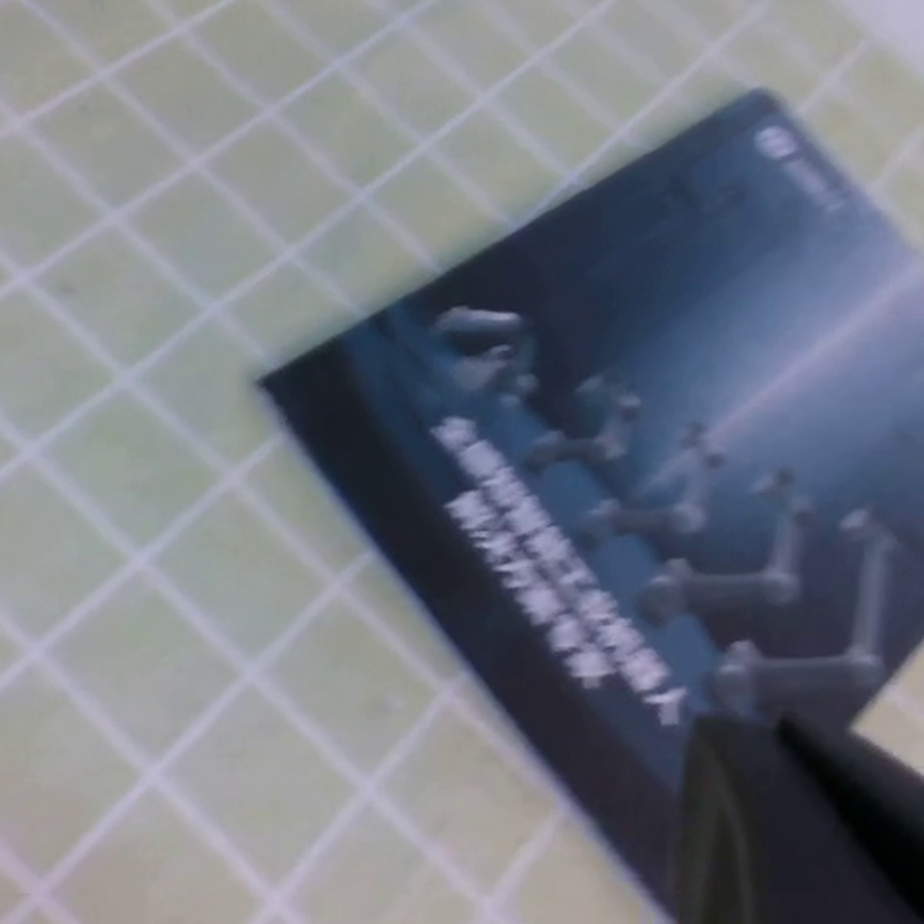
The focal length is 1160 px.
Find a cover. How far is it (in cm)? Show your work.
Location: (626, 443)
Edge pixels: (516, 234), (875, 694)
Size in the image = √((875 − 516)² + (694 − 234)²) = 584 px
Real size ≈ 20.5 cm
Distance = focal length × real size / size in the image = 1160 × 20.5 / 584 = 40.7 cm
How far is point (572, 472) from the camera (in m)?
0.40
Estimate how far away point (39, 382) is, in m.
0.36
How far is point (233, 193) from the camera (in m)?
0.41
